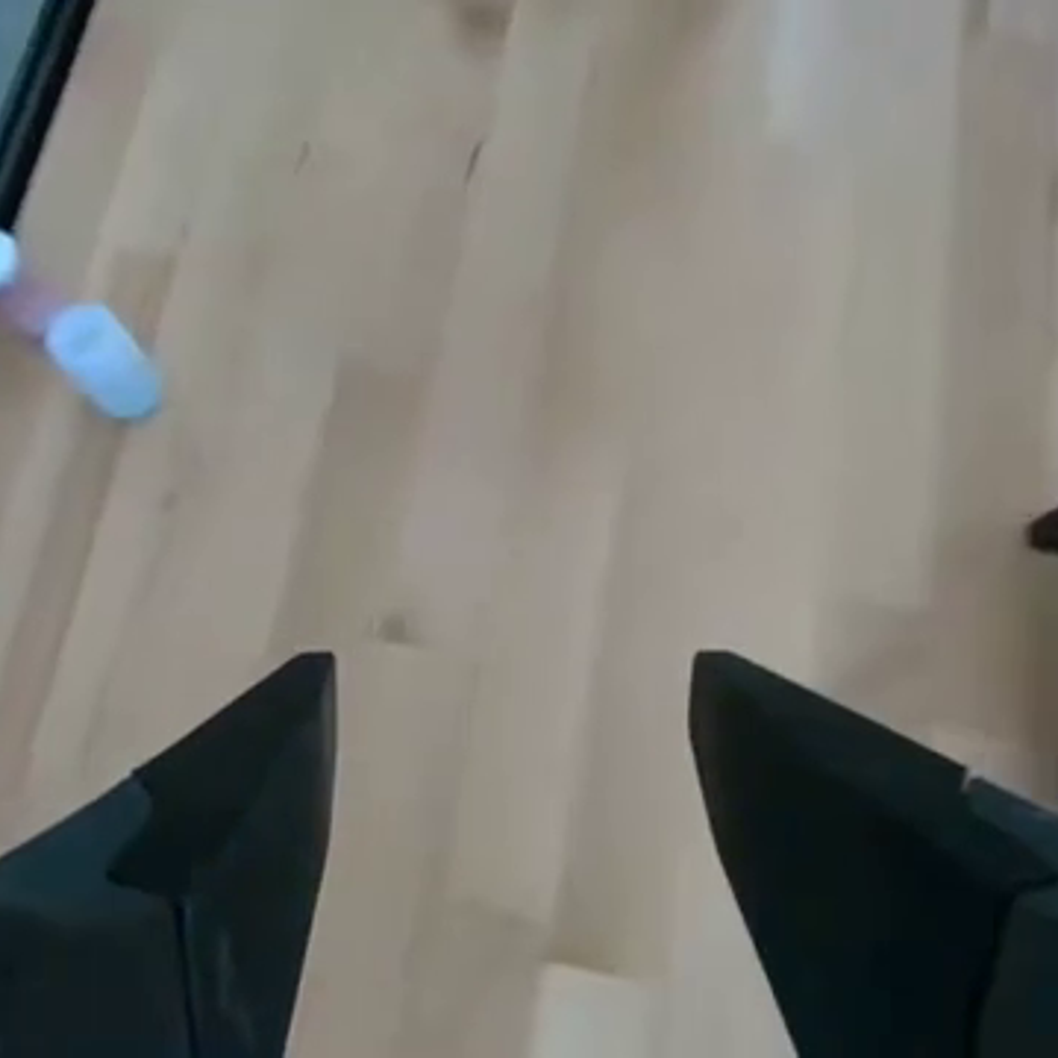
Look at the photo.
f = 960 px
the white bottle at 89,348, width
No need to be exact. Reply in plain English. For the white bottle at 89,348, the width is 3 centimetres.
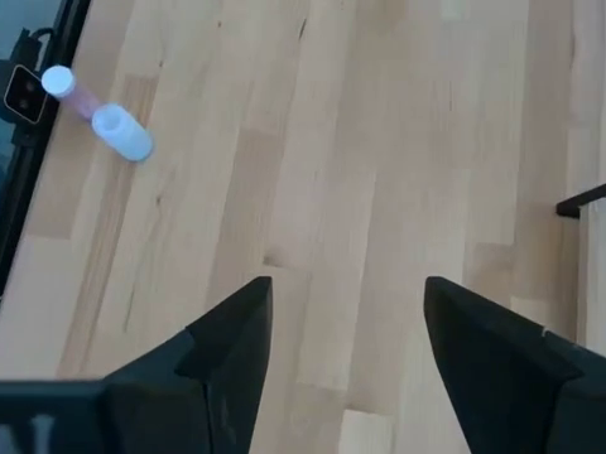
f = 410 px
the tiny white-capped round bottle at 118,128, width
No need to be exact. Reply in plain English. For the tiny white-capped round bottle at 118,128, the width is 3 centimetres.
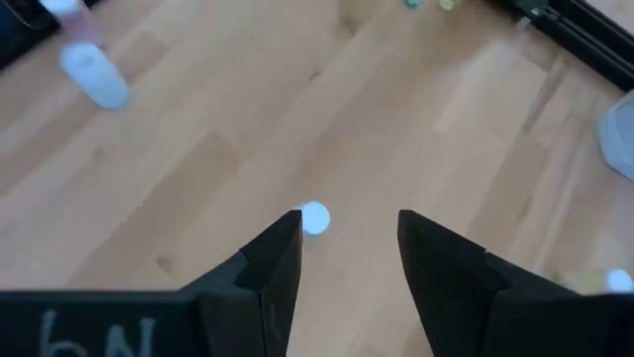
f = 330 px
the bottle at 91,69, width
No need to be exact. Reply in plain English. For the bottle at 91,69, the width is 4 centimetres.
